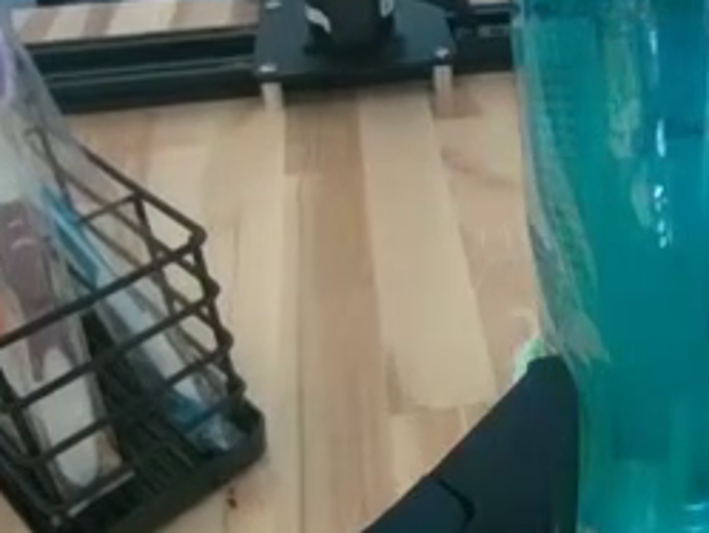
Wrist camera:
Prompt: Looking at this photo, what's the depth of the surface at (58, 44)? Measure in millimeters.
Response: I'd estimate 665 millimeters.

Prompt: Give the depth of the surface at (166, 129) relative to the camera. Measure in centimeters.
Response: About 59.0 centimeters.

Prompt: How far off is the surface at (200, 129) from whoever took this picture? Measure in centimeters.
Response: I'd say 58.5 centimeters.

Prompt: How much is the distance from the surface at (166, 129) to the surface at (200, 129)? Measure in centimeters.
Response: The distance is about 2.1 centimeters.

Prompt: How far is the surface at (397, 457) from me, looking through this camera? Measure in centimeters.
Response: It's about 35.5 centimeters away.

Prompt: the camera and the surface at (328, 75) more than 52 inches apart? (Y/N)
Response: N

